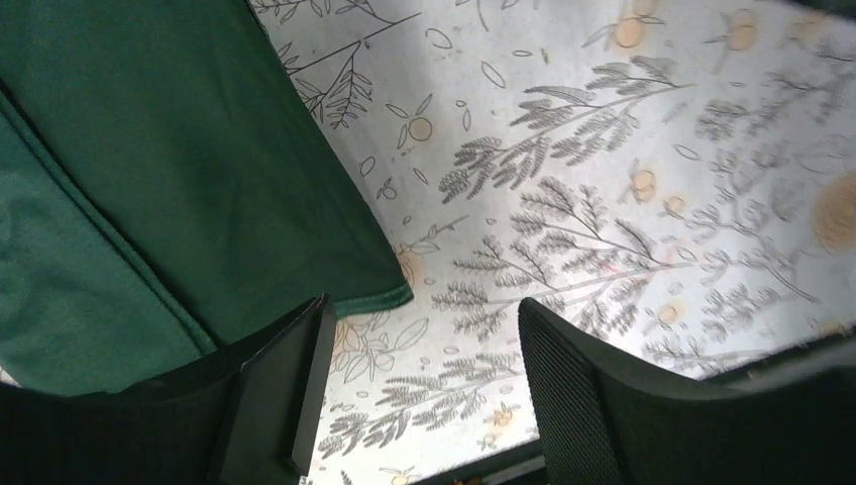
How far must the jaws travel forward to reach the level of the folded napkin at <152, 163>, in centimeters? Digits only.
4.9
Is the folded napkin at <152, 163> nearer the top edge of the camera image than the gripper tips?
yes
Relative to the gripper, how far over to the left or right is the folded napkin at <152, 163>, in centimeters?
left 10.4
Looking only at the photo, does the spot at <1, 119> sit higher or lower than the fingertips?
higher
